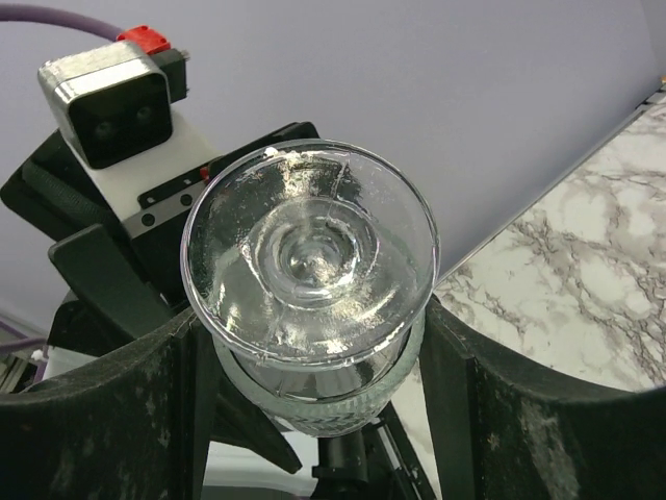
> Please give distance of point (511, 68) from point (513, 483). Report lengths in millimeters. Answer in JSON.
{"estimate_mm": 704}
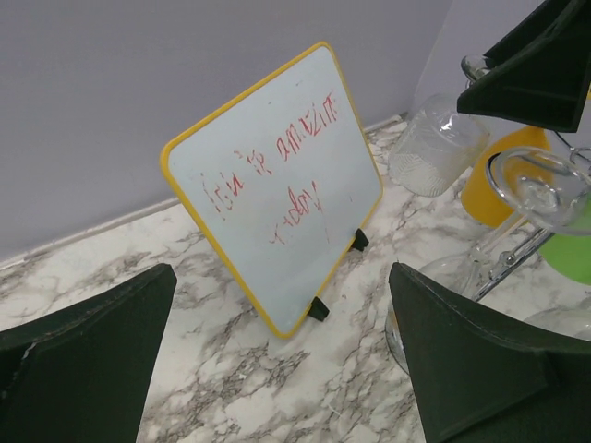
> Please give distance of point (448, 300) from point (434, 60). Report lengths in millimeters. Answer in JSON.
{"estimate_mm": 855}
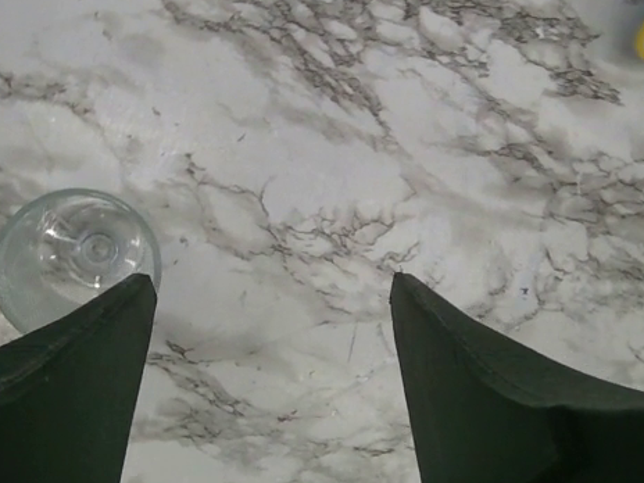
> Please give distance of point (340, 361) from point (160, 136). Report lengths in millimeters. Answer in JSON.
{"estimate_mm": 192}
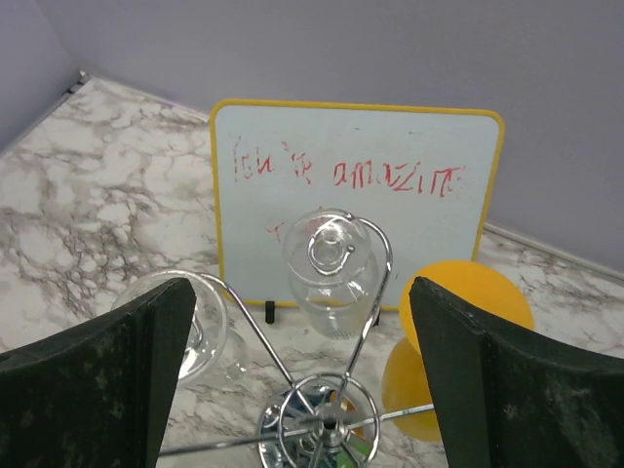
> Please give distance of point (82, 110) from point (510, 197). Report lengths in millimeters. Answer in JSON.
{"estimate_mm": 814}
